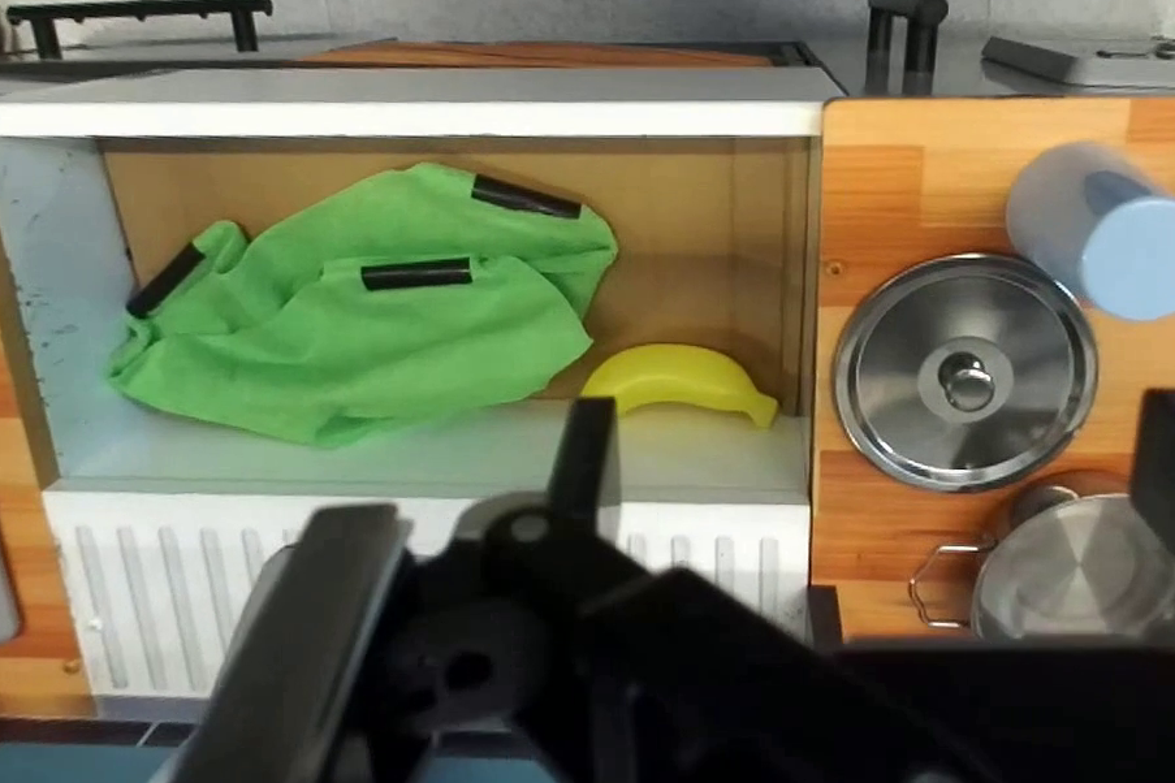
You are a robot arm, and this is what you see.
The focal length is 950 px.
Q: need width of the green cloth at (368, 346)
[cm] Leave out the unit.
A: 11.3
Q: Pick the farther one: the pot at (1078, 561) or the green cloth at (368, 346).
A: green cloth
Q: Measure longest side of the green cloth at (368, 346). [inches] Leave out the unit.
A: 10.0
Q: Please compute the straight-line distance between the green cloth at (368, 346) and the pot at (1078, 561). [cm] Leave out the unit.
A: 32.4
